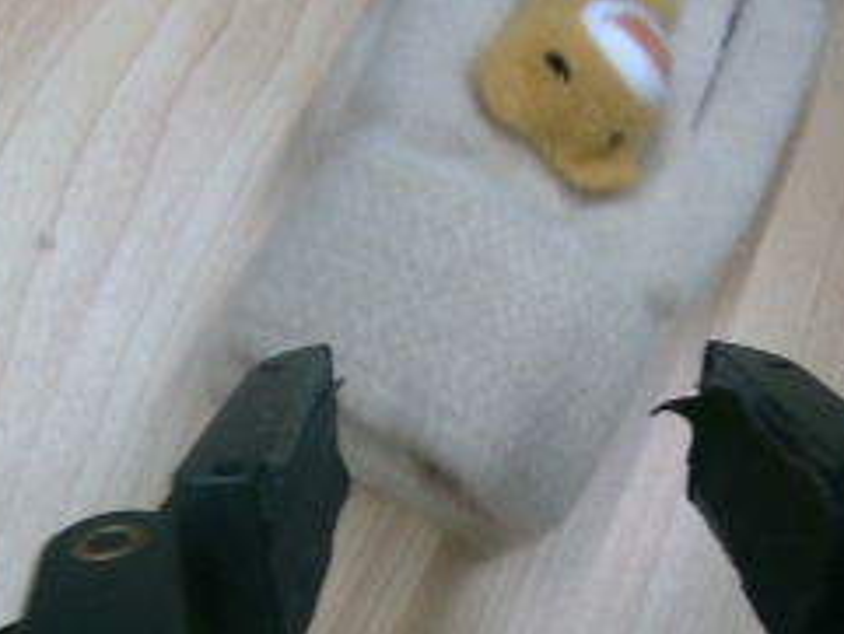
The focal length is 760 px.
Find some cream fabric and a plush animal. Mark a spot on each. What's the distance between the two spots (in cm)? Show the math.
Cream fabric: at (485, 285), depth ≈ 13.8 cm
Plush animal: at (576, 57), depth ≈ 13.9 cm
Difference across the image ≈ 4.6 cm
Depth difference = 13.9 − 13.8 = 0.1 cm
Distance = √(difference across the image² + depth difference²) = √(4.6² + 0.1²) = 4.6 cm
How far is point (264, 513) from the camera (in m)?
0.076
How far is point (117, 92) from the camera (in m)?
0.177
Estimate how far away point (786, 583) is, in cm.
8.4
